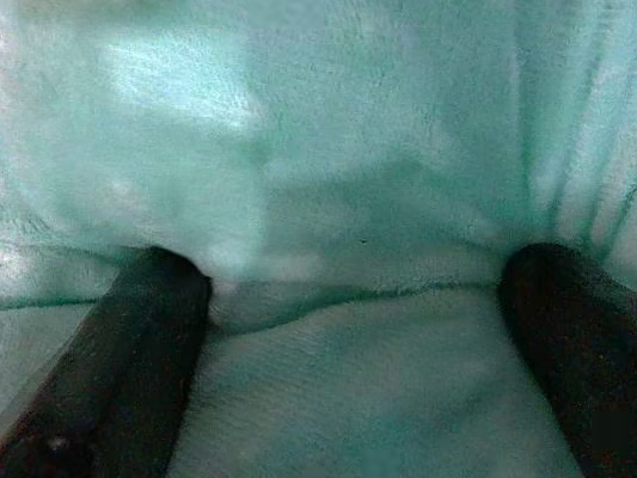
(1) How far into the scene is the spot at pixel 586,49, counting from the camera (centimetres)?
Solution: About 7.6cm.
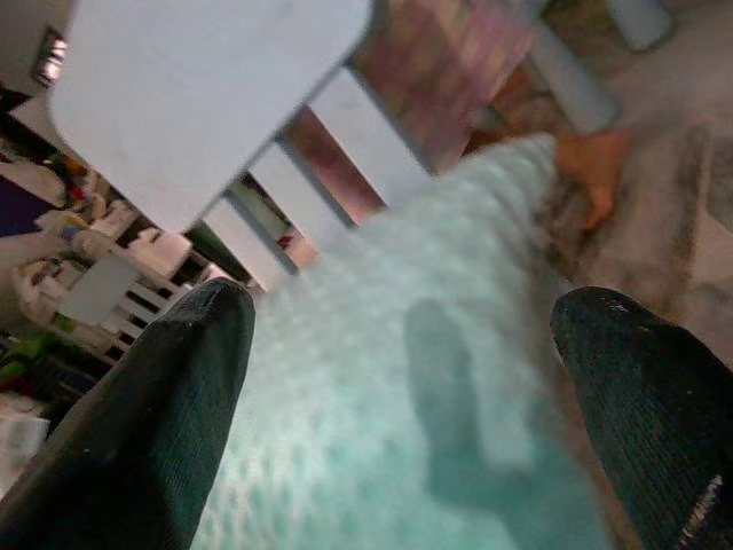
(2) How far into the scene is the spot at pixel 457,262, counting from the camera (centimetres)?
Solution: About 22.5cm.
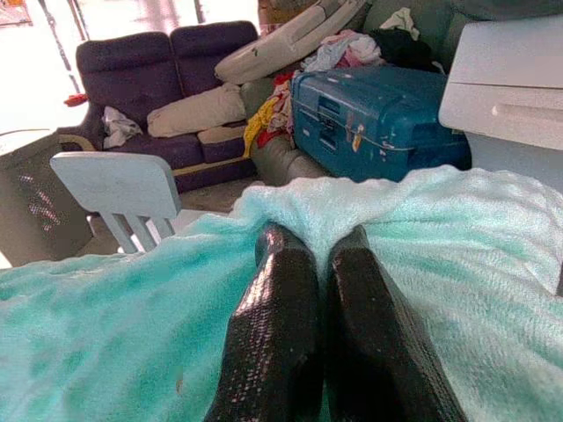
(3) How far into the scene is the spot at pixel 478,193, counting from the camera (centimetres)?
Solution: About 13.1cm.
